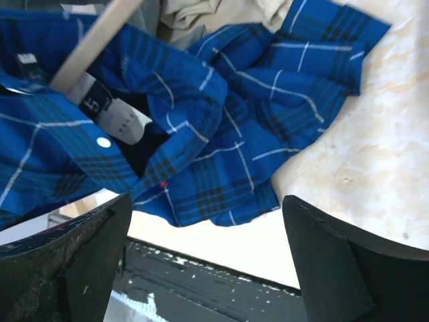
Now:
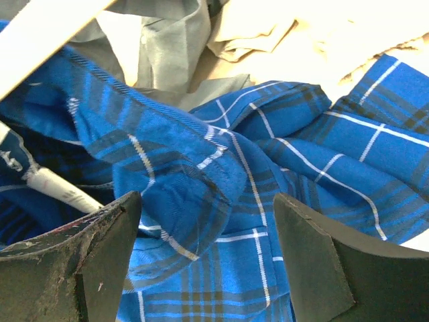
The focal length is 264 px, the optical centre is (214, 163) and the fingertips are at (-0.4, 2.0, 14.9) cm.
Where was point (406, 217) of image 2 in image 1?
[330, 98]
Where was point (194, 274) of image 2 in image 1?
[202, 180]
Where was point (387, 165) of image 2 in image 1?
[314, 69]
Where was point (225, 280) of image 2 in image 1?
[221, 178]
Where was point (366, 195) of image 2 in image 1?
[305, 95]
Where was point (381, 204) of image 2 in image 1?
[315, 97]
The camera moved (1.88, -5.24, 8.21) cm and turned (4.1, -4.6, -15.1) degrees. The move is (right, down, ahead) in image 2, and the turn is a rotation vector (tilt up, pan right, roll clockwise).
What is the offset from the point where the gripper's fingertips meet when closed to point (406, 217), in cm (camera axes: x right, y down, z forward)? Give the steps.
Same point in image 1: (330, 98)
Lens distortion: small
With the camera's turn undone = (330, 98) rotated by (-4.1, 4.6, 15.1) degrees = (366, 151)
Disparity in y = 151 - 217 = -66 px
Pixels from centre = 151 - 163 = -12 px
Depth = (focal length · move down - pixels from centre · move ahead) / disparity = (264 · (-5.24) - (-12) · 8.21) / (-66) = (-1383.36 - (-98.52)) / (-66) = -1284.84 / (-66) = 19.5 cm
Right of the camera ≈ 14.5 cm
Down from the camera ≈ 4.0 cm
Offset = (right, down, depth) - fingertips = (14.5, 4.0, 19.5) - (-0.4, 2.0, 14.9) = (14.9, 2.0, 4.6) cm
Between the fingers? no
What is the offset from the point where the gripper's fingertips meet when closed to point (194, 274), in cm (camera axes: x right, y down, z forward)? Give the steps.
Same point in image 1: (202, 180)
Lens distortion: small
With the camera's turn undone = (202, 180) rotated by (-4.1, 4.6, 15.1) degrees = (216, 198)
Disparity in y = 198 - 274 = -76 px
Pixels from centre = 198 - 163 = 35 px
Depth = (focal length · move down - pixels from centre · move ahead) / disparity = (264 · (-5.24) - 35 · 8.21) / (-76) = (-1383.36 - 287.35) / (-76) = -1670.71 / (-76) = 22.0 cm
Right of the camera ≈ -1.7 cm
Down from the camera ≈ 9.4 cm
Offset = (right, down, depth) - fingertips = (-1.7, 9.4, 22.0) - (-0.4, 2.0, 14.9) = (-1.3, 7.4, 7.1) cm
Between the fingers? no
